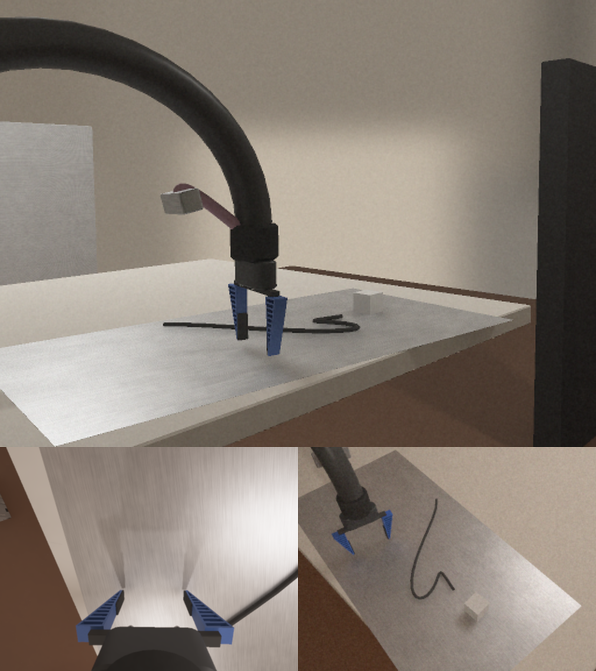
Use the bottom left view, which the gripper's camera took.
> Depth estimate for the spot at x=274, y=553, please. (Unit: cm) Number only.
16.3
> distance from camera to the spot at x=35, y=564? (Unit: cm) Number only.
110.9
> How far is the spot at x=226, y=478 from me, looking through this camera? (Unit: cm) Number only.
14.7
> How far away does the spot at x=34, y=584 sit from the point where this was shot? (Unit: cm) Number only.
115.1
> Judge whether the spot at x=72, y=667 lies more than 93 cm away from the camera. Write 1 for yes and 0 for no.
1
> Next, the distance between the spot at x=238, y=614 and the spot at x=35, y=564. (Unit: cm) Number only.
139.4
